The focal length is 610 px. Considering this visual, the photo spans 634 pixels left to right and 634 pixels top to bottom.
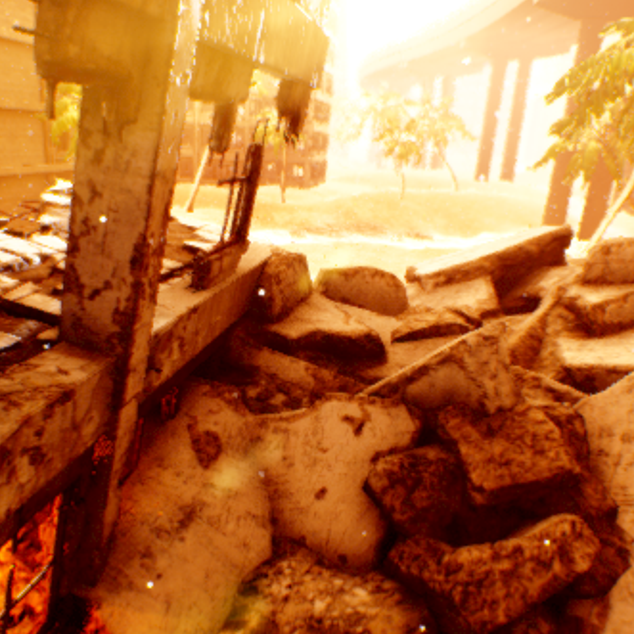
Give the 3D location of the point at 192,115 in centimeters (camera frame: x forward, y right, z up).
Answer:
(5907, -1195, 1892)

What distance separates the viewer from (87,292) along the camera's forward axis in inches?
179

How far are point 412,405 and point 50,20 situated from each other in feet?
16.1

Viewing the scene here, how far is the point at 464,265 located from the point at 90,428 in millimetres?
11311

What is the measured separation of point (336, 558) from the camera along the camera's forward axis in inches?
234

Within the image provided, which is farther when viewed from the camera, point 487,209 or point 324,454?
point 487,209

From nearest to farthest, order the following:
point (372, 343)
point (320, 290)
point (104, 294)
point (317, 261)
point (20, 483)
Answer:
point (20, 483) → point (104, 294) → point (372, 343) → point (320, 290) → point (317, 261)

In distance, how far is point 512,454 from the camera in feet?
19.6

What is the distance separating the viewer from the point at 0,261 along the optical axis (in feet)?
19.9

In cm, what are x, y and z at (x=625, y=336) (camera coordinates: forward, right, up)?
(1012, 496, -34)

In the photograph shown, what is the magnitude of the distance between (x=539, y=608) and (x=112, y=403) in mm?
4090

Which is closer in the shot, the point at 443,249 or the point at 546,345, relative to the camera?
the point at 546,345

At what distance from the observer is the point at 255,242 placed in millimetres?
9534

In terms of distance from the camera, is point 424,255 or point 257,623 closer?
point 257,623

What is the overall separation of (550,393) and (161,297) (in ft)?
17.8

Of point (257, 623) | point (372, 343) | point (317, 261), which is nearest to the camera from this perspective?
point (257, 623)

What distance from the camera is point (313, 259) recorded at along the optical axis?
43236 millimetres

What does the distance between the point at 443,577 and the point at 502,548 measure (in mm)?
569

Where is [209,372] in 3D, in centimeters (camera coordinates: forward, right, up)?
(818, -146, -77)

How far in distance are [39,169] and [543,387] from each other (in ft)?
103

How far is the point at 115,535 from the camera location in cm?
572

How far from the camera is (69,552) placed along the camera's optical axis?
5.03 meters

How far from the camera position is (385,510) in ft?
19.6
